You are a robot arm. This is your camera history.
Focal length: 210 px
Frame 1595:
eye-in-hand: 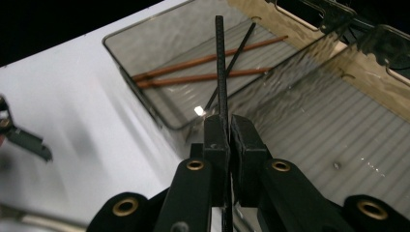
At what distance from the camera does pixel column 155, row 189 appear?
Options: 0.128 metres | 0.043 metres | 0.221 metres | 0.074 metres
0.221 metres
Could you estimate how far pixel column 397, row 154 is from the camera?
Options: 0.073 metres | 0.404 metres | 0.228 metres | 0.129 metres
0.228 metres
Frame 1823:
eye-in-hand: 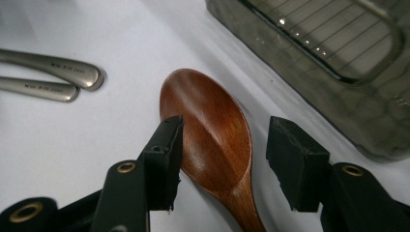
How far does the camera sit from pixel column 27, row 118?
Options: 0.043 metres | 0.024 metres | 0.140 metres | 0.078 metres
0.140 metres
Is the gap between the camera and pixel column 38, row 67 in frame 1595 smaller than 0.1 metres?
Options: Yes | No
No
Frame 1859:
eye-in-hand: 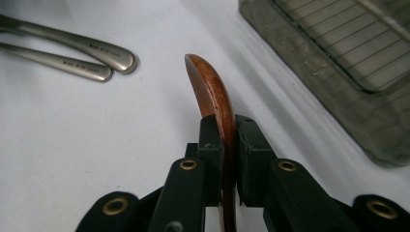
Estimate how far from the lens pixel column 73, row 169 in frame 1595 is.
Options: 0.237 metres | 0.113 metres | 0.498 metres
0.237 metres
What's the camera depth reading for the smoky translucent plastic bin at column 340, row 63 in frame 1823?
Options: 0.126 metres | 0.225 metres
0.126 metres
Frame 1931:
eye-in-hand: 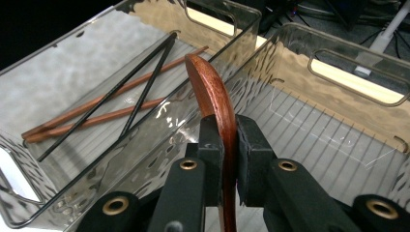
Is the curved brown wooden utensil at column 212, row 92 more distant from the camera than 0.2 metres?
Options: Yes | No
No
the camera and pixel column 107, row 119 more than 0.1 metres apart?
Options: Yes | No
Yes
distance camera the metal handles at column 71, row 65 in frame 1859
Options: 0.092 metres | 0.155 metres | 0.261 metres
0.155 metres
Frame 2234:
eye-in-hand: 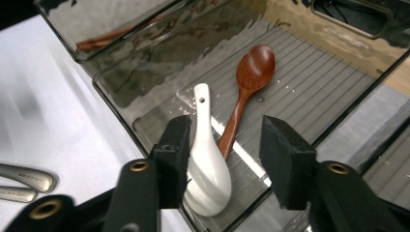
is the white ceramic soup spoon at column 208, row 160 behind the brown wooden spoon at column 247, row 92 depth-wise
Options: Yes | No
No
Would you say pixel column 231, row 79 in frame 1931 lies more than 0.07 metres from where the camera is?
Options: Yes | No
Yes
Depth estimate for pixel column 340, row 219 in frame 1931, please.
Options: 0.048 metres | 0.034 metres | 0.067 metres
0.048 metres
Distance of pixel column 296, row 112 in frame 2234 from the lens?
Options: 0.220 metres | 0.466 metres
0.220 metres
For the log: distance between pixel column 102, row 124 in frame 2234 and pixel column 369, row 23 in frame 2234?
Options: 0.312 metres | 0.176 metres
0.312 metres
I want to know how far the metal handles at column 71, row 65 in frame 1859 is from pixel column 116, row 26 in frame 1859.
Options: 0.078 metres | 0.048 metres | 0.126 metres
0.048 metres
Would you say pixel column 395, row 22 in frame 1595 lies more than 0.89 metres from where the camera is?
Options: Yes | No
Yes
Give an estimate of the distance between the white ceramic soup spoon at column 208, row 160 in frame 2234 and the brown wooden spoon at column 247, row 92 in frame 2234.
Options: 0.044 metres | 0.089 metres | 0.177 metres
0.089 metres
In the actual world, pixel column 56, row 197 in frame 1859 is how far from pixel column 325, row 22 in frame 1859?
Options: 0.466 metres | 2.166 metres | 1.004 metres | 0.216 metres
0.216 metres
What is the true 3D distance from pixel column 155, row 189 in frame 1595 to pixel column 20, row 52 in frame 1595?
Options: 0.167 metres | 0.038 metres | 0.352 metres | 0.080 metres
0.352 metres
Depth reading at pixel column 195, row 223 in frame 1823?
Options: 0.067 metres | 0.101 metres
0.101 metres
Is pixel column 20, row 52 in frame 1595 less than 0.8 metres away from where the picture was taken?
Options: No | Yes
Yes
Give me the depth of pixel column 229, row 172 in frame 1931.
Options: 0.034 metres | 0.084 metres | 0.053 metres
0.084 metres
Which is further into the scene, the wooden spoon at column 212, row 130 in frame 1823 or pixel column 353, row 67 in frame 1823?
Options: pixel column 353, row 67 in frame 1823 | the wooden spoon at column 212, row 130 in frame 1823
pixel column 353, row 67 in frame 1823
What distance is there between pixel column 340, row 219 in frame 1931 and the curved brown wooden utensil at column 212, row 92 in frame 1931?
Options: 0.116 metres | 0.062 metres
0.062 metres
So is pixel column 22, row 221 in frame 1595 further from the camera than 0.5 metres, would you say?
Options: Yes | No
No
